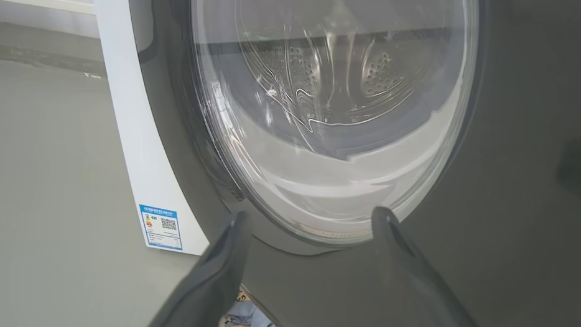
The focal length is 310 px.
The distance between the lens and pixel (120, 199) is 728 millimeters.
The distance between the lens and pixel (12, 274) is 562 millimeters.
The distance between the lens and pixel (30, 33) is 1216 millimeters.
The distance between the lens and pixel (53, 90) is 1071 millimeters.
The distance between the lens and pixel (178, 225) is 569 millimeters.
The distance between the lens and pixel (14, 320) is 502 millimeters.
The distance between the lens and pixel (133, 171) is 508 millimeters.
